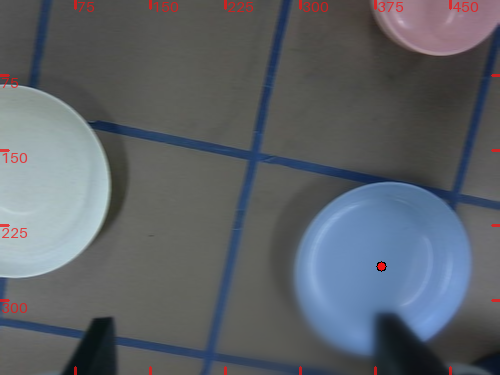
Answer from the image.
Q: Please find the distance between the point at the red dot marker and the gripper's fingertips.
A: 38.3 centimeters
